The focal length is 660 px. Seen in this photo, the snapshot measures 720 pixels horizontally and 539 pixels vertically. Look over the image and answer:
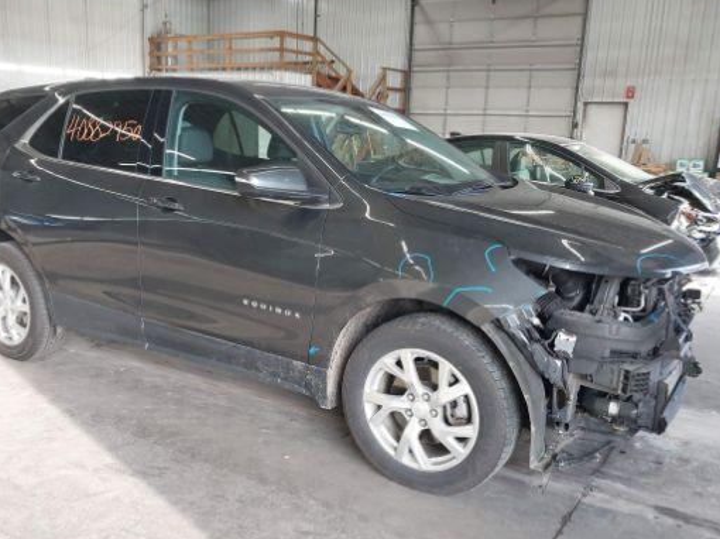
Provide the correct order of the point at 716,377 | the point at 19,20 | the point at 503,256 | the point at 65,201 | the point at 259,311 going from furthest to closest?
1. the point at 19,20
2. the point at 716,377
3. the point at 65,201
4. the point at 259,311
5. the point at 503,256

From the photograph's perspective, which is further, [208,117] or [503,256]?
[208,117]

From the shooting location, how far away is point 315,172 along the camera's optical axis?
9.13 ft

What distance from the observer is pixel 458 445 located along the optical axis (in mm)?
2596

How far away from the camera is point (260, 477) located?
2747mm

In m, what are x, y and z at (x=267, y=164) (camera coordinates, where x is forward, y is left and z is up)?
(2.81, 0.40, 0.45)

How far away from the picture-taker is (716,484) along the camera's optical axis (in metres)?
2.91

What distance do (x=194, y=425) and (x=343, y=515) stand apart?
1.02 meters

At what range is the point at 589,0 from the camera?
16.3 meters

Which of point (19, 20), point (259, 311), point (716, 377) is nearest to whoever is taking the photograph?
point (259, 311)

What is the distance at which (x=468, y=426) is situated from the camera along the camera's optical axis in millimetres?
2556

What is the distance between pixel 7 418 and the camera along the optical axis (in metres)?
3.14

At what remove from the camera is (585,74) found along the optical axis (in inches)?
652

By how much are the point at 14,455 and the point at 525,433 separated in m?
2.42

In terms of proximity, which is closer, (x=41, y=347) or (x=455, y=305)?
(x=455, y=305)

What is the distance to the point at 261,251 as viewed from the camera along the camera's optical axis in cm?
285

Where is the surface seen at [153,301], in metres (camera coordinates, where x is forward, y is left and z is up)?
(3.22, 1.02, -0.16)

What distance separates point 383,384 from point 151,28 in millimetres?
20710

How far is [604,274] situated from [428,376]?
0.79m

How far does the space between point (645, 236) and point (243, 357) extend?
177 centimetres

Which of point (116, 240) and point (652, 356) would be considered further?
point (116, 240)

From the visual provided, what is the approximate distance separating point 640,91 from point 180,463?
16044 mm

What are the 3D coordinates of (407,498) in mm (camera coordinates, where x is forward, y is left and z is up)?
(2642, -188, -918)
